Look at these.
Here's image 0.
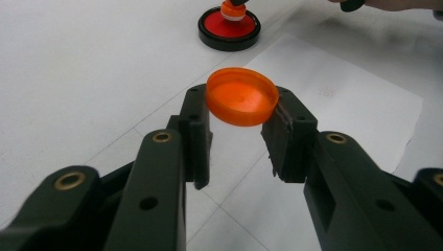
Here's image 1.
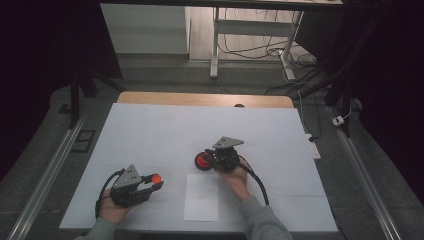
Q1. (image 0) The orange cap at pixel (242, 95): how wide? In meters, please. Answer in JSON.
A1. {"value_m": 0.032}

